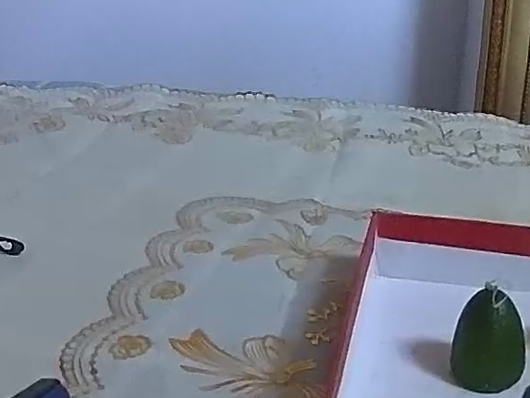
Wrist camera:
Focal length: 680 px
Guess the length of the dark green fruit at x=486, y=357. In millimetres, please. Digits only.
42
